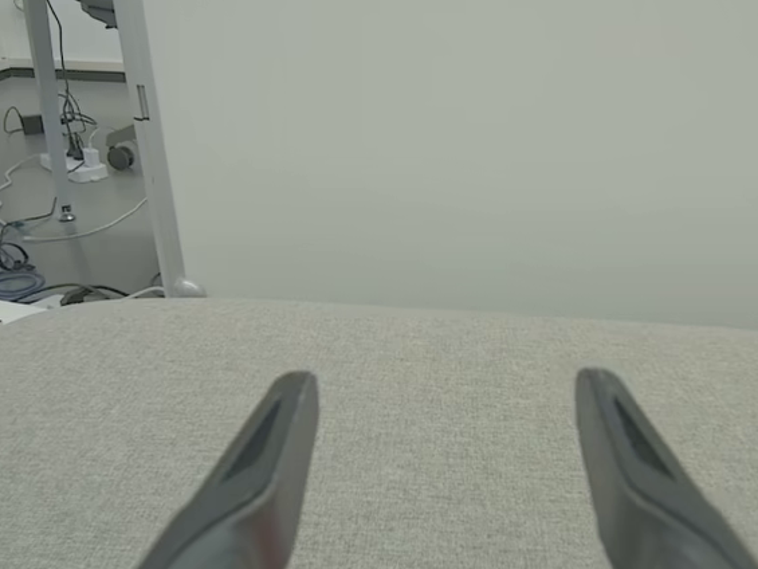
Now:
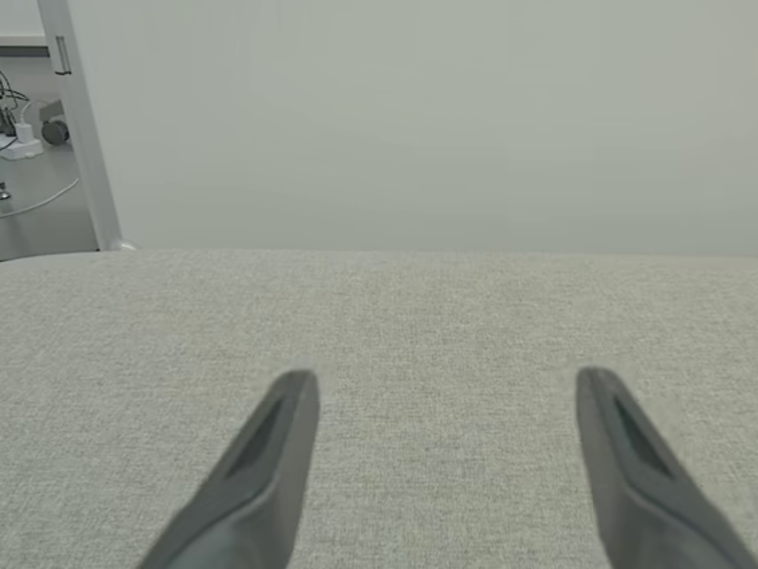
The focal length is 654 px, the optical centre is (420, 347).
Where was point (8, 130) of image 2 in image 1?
[76, 154]
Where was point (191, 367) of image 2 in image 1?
hidden
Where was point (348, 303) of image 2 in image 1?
[411, 371]
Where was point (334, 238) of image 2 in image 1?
[390, 286]
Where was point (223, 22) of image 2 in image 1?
[297, 77]
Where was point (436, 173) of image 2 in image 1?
[495, 229]
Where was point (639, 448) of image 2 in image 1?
on the gripper
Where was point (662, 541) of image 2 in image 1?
on the gripper
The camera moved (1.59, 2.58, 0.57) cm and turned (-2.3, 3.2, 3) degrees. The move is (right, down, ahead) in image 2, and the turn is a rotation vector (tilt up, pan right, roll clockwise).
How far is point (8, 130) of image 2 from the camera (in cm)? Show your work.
In image 1: (76, 154)
Lens distortion: small
Corrected for the turn = (76, 154) rotated by (2.3, -3.2, -3) degrees = (12, 138)
Disparity in y = 138 − 130 = 8 px, too small to triangulate
Depth ≈ 182.5 cm
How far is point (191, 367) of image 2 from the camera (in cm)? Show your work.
In image 1: hidden, so can't triangulate
Depth ≈ 33.1 cm
